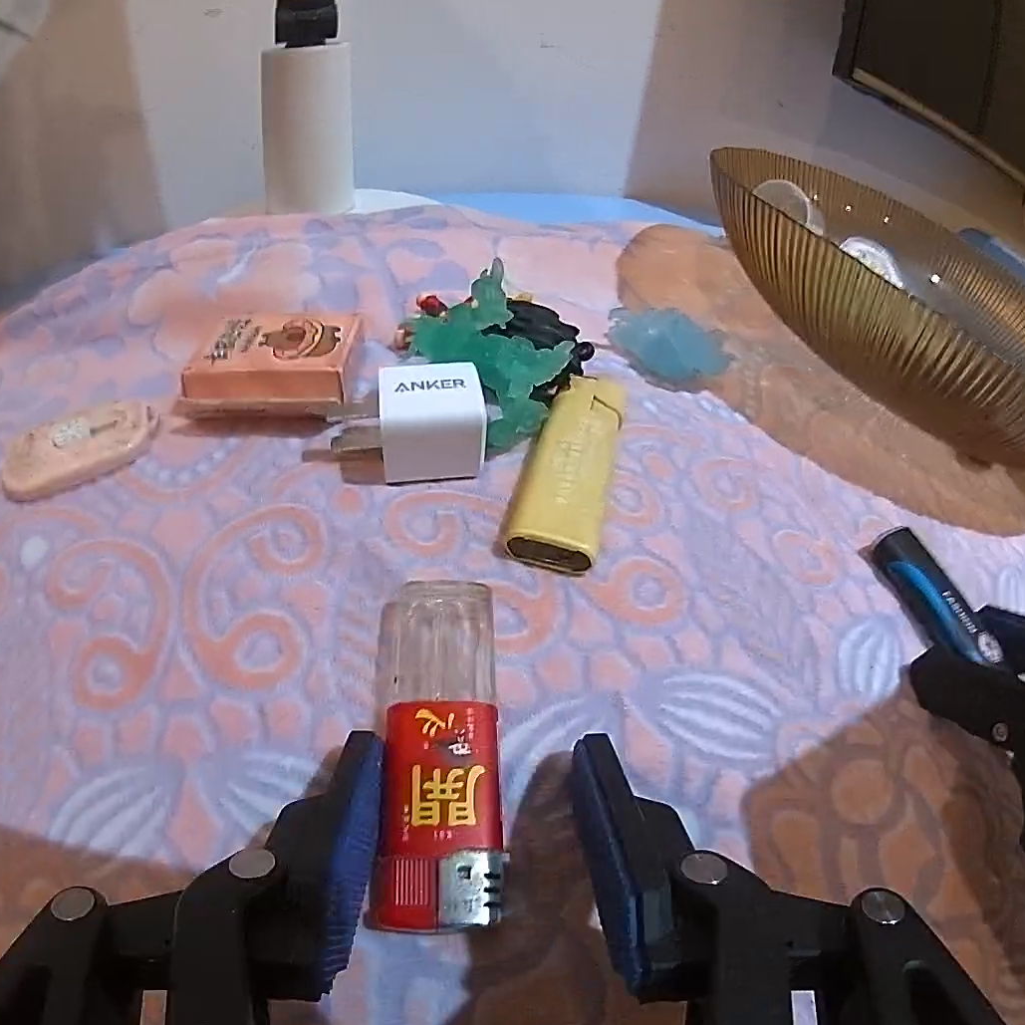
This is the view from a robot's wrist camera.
Question: How broad is the white charger at pixel x=427, y=424?
[A] 15.8 cm
[B] 1.5 cm
[C] 7.2 cm
[D] 3.3 cm
Answer: D

Question: Measure the orange box at pixel x=261, y=362 to the brown ribbed bowl at pixel x=969, y=358, straight line.
[A] 7.2 cm
[B] 4.0 cm
[C] 12.9 cm
[D] 23.2 cm
Answer: D

